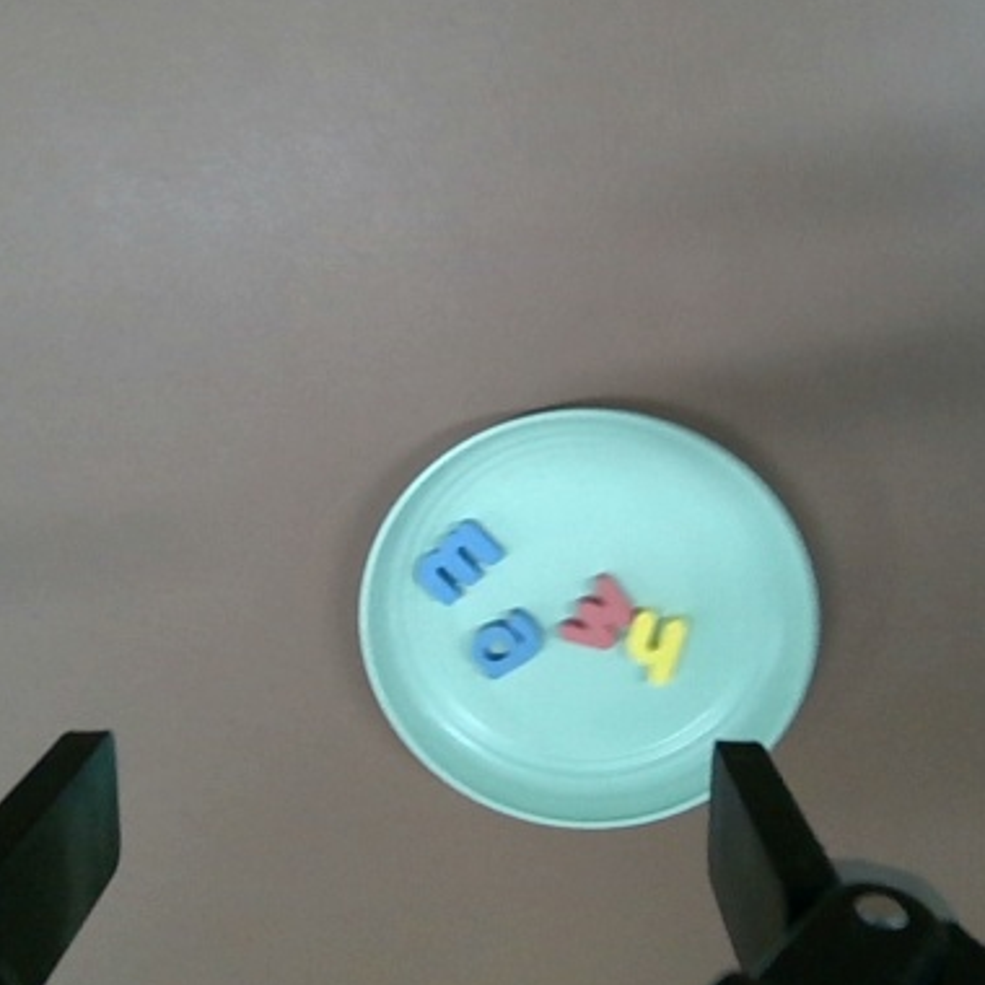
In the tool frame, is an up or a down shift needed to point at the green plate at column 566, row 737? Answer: down
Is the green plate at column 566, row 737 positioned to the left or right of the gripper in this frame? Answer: right
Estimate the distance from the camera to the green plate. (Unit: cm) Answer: 47.9
